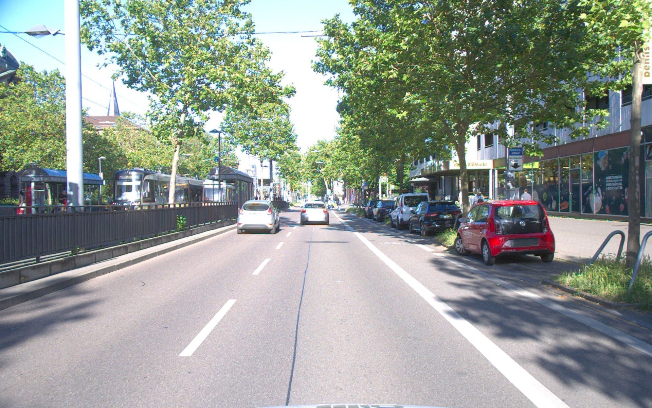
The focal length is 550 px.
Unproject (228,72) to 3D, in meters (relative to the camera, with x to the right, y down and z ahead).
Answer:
(-3.77, -4.47, 20.10)

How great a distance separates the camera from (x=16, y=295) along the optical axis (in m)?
7.93

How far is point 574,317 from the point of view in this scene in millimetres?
7132

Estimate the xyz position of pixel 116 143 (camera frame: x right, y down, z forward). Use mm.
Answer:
(-27129, -6821, 69295)

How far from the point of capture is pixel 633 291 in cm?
787

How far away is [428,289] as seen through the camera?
9345 millimetres

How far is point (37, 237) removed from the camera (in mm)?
9625

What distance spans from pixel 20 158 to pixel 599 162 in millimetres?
50680

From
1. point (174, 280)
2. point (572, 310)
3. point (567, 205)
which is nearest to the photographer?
point (572, 310)

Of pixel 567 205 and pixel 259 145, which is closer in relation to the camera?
pixel 567 205

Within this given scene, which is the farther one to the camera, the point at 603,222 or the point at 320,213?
the point at 320,213

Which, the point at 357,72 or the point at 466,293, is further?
the point at 357,72

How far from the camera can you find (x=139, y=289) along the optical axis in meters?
9.17

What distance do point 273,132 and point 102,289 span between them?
46.0m

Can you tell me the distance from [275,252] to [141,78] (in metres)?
12.7

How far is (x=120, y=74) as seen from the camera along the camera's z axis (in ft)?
69.8

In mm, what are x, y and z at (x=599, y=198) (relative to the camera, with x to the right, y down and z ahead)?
(13290, -102, 27174)

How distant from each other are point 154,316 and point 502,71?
1263 cm

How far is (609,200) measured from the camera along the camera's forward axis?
2628 centimetres

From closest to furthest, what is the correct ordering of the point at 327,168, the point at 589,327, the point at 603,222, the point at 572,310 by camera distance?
the point at 589,327 < the point at 572,310 < the point at 603,222 < the point at 327,168

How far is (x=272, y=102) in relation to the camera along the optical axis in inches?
835

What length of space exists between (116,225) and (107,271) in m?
2.52

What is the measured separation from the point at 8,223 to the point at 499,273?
30.0 feet
